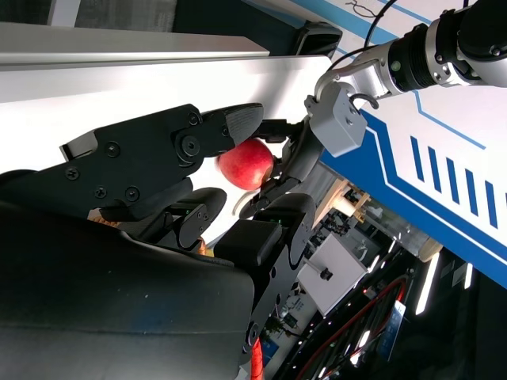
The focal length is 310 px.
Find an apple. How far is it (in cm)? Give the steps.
Pixel: (246, 165)
Endpoints: (229, 181), (265, 145)
Apparent size = √((265 - 229)² + (181 - 145)²) = 51 px
Physical size ≈ 7.4 cm
Distance from the camera = focal length · physical size / apparent size = 310 · 7.4 / 51 = 45.0 cm
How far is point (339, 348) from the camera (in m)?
3.281
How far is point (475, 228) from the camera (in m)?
0.922
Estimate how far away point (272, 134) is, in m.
0.426
